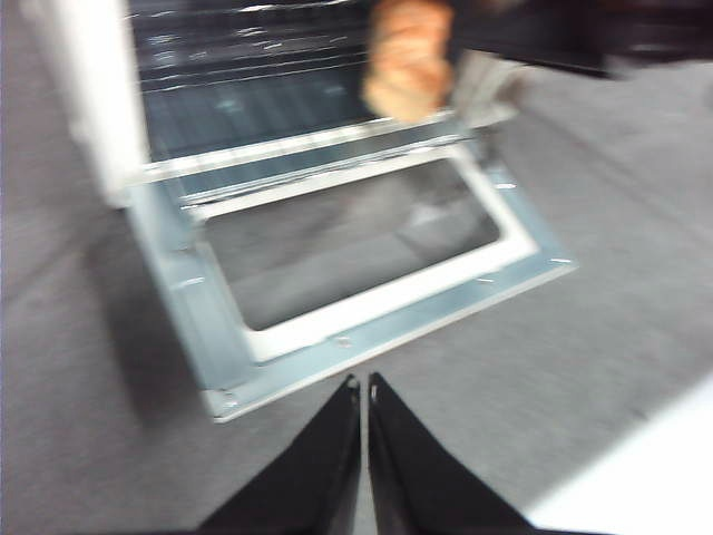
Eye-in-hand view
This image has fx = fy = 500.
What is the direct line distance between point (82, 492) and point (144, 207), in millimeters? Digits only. 170
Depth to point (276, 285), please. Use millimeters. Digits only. 366
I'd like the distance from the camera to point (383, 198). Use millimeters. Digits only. 435
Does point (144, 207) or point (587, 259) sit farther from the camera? point (587, 259)
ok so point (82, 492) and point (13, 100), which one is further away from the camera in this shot point (13, 100)
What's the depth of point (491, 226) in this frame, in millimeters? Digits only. 454
